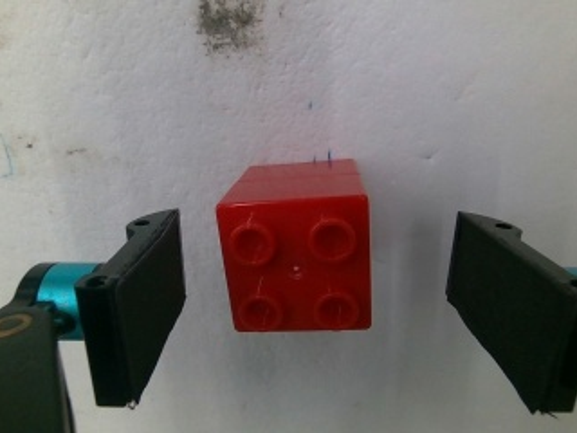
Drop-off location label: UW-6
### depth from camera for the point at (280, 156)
113 millimetres

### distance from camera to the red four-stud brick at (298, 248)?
80 millimetres

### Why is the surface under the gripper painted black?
It isn't black; it's white.

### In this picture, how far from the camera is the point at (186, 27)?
104 millimetres

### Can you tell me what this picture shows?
A red toy brick with four studs sits on a scuffed white surface between the two black jaws of a gripper.

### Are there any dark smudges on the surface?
Yes, near the top.

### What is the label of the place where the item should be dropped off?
The drop-off label is UW-6.

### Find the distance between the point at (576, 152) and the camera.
105 millimetres

